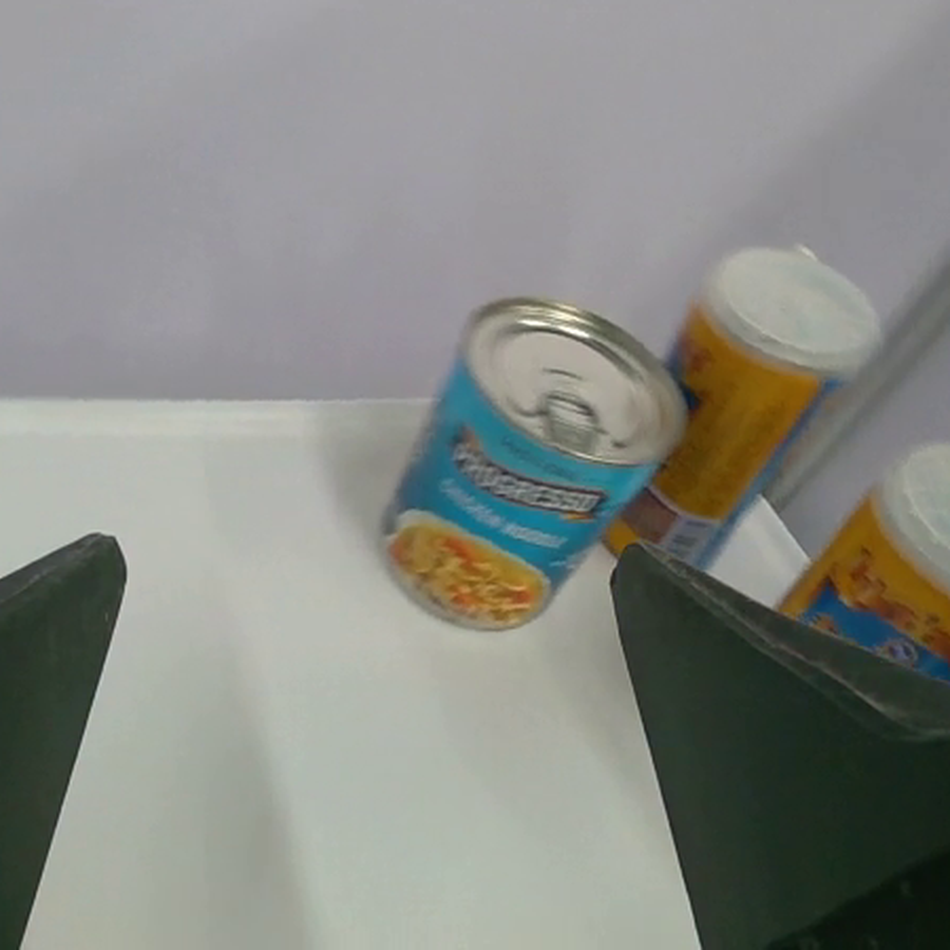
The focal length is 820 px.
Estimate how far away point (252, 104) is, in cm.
43.2
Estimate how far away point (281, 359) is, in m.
0.567
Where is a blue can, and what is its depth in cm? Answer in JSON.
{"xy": [533, 465], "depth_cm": 27.4}
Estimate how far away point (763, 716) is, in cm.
9.3
